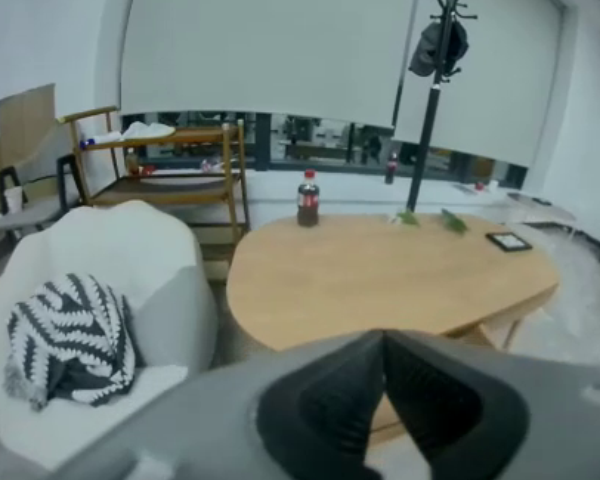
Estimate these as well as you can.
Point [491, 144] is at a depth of 130 cm.
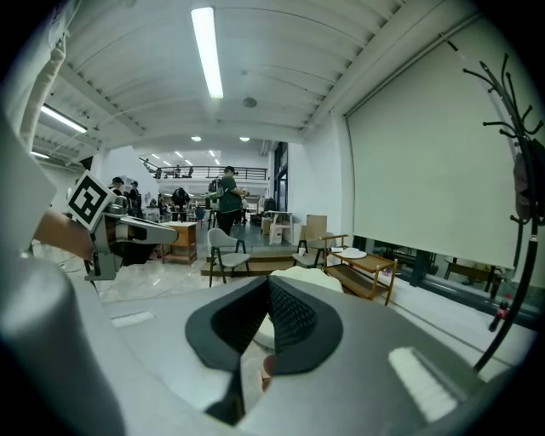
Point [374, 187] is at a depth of 125 cm.
